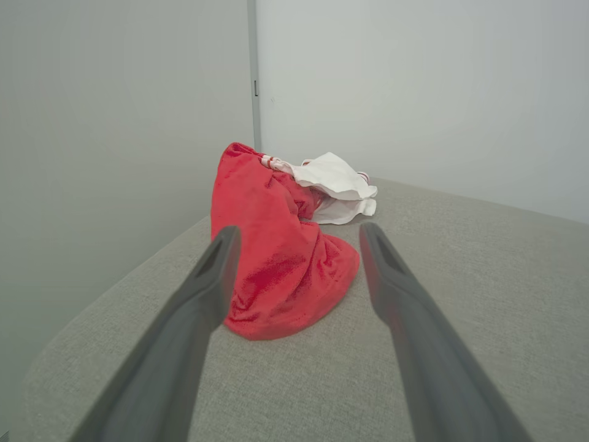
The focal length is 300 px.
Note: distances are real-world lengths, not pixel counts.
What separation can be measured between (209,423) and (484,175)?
64.0 centimetres

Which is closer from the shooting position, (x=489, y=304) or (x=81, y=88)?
(x=489, y=304)

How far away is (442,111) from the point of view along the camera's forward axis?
0.582 metres

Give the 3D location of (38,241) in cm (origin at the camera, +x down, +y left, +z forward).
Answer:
(2.7, 33.9, 41.0)

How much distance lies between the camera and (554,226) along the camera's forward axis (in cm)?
38.2

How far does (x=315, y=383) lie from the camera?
0.713 feet

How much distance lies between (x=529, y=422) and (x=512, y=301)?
0.108 m

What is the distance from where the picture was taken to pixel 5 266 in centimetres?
38.6

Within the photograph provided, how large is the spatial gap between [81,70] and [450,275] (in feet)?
1.692

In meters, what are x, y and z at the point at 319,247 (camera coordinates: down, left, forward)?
(0.025, -0.024, 0.291)

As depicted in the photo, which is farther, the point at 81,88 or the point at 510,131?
the point at 510,131

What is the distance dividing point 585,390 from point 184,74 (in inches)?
26.04

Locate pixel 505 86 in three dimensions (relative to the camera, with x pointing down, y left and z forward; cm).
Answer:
(-24.7, -38.8, 51.3)

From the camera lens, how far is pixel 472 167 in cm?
60.1

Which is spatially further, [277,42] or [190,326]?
[277,42]

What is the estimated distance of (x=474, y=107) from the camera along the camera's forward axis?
0.552 metres

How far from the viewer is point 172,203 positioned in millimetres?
599

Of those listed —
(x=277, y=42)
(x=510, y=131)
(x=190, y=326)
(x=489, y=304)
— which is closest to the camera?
(x=190, y=326)

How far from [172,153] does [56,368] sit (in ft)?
1.319

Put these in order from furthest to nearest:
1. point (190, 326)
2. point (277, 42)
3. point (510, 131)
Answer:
point (277, 42) → point (510, 131) → point (190, 326)

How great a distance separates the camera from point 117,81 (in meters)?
0.443

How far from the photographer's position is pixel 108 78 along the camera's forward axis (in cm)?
43.1

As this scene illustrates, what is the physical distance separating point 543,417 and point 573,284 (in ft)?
0.539
